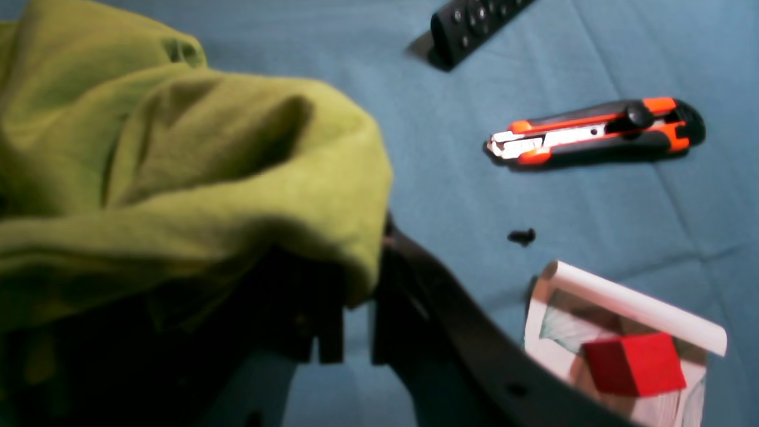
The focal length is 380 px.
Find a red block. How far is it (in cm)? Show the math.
Position in the image: (632, 361)
Opposite edges: (630, 335), (637, 397)
Apparent size = sqrt((637 - 630)^2 + (397 - 335)^2) = 62 px
Real size ≈ 3.2 cm
Depth = focal length * real size / apparent size = 380 * 3.2 / 62 = 19.6 cm
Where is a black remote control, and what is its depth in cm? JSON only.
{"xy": [470, 23], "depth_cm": 26.7}
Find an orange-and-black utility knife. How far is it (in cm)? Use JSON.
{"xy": [598, 131], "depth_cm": 25.5}
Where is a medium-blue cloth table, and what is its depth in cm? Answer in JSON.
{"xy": [461, 207], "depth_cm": 24.8}
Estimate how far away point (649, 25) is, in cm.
30.8
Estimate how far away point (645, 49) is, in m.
0.300
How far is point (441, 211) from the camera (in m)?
0.245
